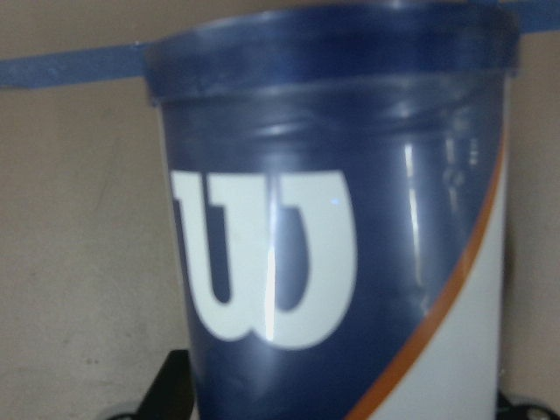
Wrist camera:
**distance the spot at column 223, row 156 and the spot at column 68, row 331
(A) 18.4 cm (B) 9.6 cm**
(B) 9.6 cm

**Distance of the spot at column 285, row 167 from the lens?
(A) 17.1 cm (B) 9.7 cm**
(B) 9.7 cm

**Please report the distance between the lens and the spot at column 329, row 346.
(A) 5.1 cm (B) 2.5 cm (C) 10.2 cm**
(C) 10.2 cm

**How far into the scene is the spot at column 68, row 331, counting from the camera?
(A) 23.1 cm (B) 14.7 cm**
(B) 14.7 cm

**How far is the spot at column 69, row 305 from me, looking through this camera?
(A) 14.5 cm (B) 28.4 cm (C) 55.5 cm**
(A) 14.5 cm

